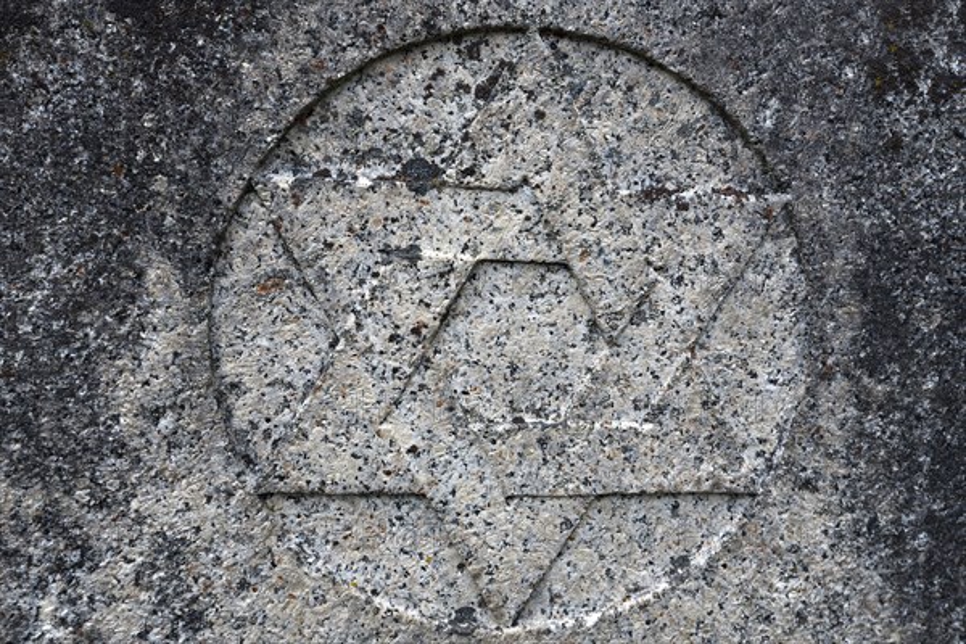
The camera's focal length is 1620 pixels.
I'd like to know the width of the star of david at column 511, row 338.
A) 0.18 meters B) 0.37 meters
A) 0.18 meters
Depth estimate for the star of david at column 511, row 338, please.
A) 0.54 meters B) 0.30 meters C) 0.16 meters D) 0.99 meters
A) 0.54 meters
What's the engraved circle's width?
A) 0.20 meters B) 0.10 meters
A) 0.20 meters
